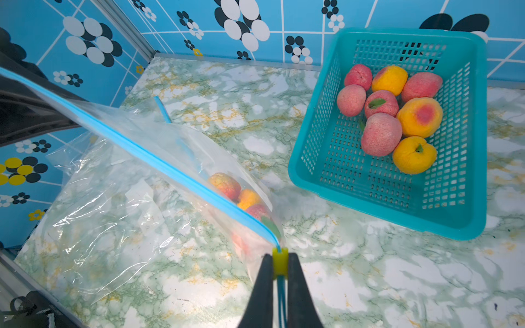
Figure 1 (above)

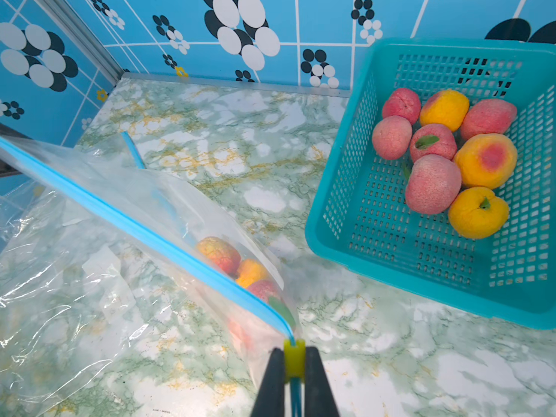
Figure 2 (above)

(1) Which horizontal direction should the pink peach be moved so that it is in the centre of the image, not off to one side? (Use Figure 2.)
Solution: left
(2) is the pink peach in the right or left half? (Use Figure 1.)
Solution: right
